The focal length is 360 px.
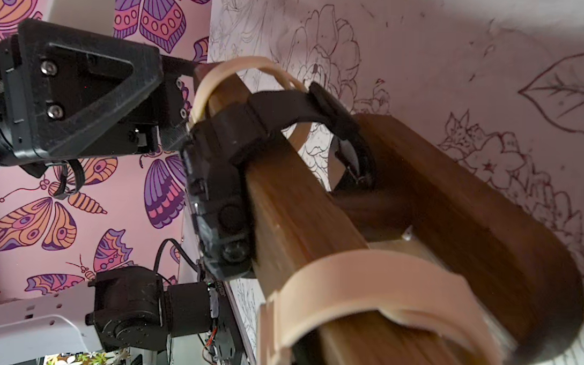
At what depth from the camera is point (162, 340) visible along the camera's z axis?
1.413 ft

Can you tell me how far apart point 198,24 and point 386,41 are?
1.697ft

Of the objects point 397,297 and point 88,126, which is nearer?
point 397,297

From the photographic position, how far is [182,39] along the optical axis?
624 millimetres

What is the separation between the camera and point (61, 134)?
0.18 metres

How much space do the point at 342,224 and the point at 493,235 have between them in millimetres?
49

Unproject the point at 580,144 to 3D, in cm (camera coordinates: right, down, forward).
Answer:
(8.6, -1.0, 11.4)

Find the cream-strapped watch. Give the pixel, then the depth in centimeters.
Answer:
(367,289), 7.5 centimeters

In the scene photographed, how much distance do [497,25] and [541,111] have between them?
36 mm

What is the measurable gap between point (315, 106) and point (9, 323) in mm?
420

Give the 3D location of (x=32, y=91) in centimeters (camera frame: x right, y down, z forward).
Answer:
(-13.3, -4.3, 17.8)

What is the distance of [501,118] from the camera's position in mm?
136

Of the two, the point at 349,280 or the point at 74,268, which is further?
the point at 74,268

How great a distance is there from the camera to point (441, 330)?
0.07m

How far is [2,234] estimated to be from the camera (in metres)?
0.64

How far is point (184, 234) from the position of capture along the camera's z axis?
74.4 centimetres

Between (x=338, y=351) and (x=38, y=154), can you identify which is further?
(x=38, y=154)

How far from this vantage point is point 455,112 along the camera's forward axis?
0.15m
